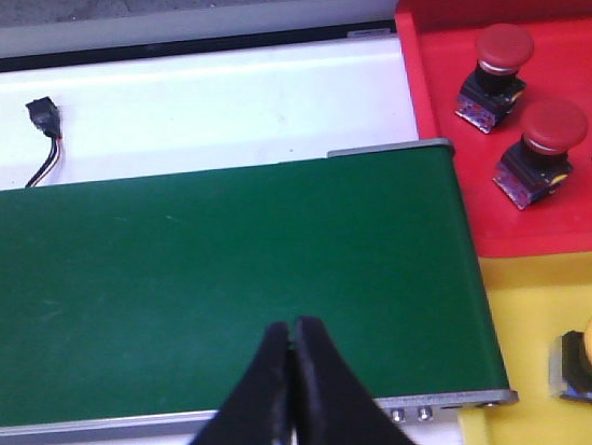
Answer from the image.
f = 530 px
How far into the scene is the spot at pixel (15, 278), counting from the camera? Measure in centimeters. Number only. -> 31.7
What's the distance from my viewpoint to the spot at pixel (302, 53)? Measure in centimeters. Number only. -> 47.7
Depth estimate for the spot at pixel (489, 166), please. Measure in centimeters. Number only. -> 40.2
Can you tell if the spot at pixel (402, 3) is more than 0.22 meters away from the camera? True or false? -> True
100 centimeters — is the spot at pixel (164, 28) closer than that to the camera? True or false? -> True
